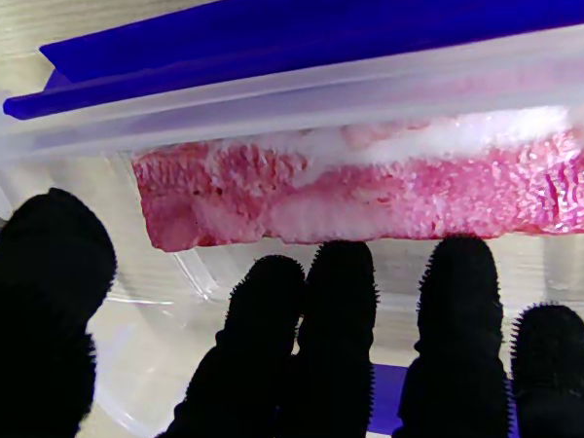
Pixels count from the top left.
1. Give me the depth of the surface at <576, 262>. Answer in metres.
0.18 m.
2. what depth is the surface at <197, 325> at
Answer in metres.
0.25 m.
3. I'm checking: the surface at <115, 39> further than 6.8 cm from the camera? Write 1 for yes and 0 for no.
1
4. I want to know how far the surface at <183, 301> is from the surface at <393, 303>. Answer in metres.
0.10 m.
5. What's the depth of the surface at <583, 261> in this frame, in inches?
7 in.
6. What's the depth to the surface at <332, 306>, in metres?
0.11 m.
